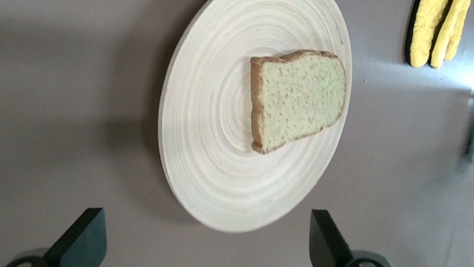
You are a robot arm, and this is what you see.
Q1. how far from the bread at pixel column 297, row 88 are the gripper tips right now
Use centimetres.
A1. Estimated at 29.4 centimetres.

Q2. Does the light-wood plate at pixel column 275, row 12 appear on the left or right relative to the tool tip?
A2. Looks like right.

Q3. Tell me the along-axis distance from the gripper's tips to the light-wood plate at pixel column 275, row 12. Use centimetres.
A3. 24.6 centimetres more.

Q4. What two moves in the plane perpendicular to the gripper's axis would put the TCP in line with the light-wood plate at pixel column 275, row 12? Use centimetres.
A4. It's 6.2 centimetres right and 14.0 centimetres up.

